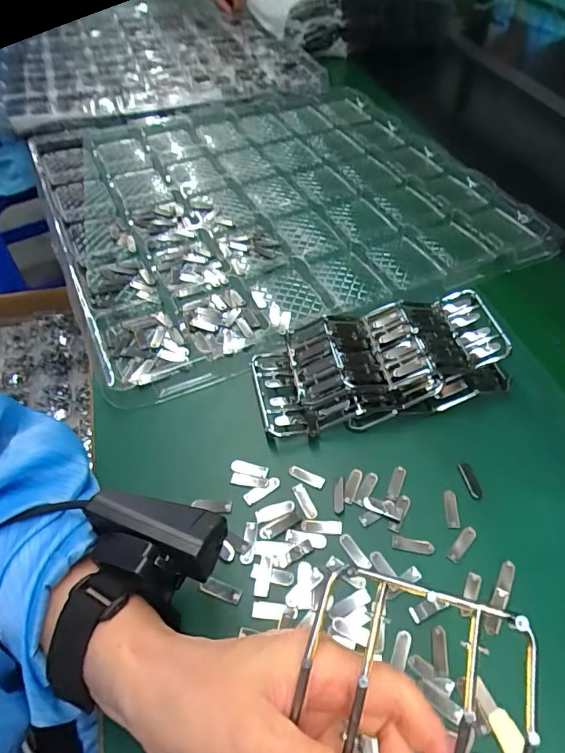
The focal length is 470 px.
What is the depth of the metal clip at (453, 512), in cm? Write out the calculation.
Endpoints: (448, 490), (454, 529)
True size ~ 2.8 cm
Size in pixels = sqrt((454 - 448)**2 + (529 - 490)**2) = 39 px
Depth = focal length * true size / size in pixels = 470 * 2.8 / 39 = 33.7 cm
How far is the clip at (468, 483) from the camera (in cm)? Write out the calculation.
Endpoints: (461, 462), (479, 500)
True size ~ 3.1 cm
Size in pixels = sqrt((479 - 461)**2 + (500 - 462)**2) = 42 px
Depth = focal length * true size / size in pixels = 470 * 3.1 / 42 = 34.7 cm
